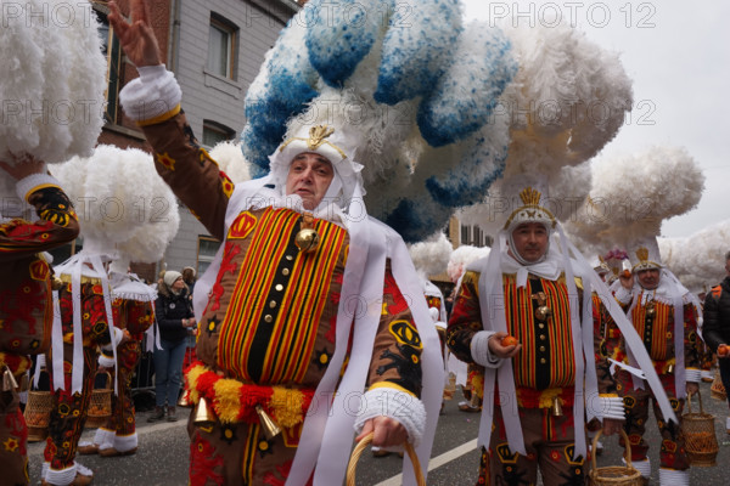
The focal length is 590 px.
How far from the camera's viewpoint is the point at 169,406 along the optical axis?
7.27 metres

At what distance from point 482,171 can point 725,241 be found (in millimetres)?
10698

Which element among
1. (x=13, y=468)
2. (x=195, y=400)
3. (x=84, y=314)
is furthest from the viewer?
(x=84, y=314)

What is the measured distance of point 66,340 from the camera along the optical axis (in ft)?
15.6

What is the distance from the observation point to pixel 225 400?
6.81ft

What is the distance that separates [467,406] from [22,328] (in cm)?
655

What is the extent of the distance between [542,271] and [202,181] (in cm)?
208

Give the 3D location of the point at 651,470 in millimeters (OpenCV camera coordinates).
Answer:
(2744, 2185, 5609)

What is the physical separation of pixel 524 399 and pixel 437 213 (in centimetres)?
116

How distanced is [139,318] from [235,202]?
3875mm

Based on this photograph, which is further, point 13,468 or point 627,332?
point 627,332

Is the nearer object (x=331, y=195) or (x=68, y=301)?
(x=331, y=195)

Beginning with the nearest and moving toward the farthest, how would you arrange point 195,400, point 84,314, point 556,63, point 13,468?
point 195,400 → point 13,468 → point 556,63 → point 84,314

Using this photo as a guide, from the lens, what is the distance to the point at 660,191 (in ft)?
19.1

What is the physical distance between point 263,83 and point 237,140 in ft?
31.3

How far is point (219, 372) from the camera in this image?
2203 mm

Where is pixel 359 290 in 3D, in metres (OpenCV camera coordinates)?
(-0.02, 0.19, 2.33)

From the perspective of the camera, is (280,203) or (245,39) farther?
(245,39)

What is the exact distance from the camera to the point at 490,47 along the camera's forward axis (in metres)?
2.83

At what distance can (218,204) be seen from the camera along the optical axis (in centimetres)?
245

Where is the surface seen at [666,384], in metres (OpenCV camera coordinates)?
(2.74, 1.29, 5.32)

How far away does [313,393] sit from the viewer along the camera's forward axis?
2.15 metres

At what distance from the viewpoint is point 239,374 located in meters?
2.14
